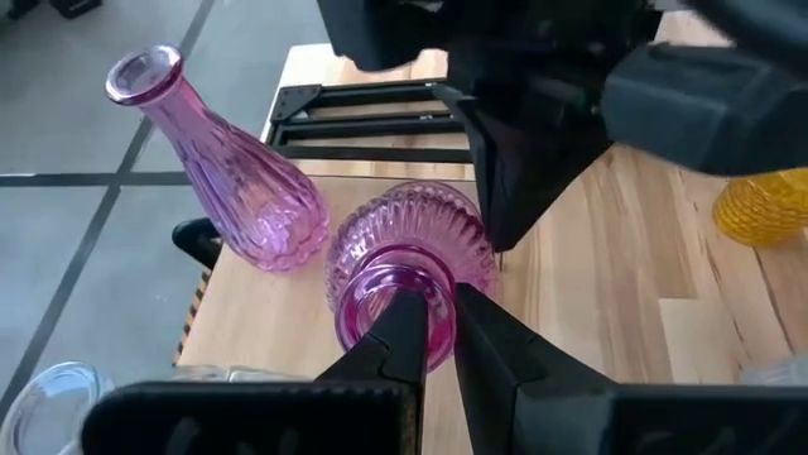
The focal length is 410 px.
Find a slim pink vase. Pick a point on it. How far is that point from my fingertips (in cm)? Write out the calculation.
Where the fingertips would meet: at (444, 302), depth ≈ 11.0 cm
Slim pink vase: at (259, 196), depth ≈ 23.3 cm
Forward = object depth − fingertip depth = 23.3 − 11.0 = 12.3 cm
Right of the fingertips ≈ -9.4 cm
Down from the fingertips ≈ -3.9 cm
Total distance = √(forward² + right² + down²) = √(12.3² + (-9.4)² + (-3.9)²) = 16.0 cm
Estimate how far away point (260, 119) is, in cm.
180.5
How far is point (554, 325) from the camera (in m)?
0.370
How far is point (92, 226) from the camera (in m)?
1.675
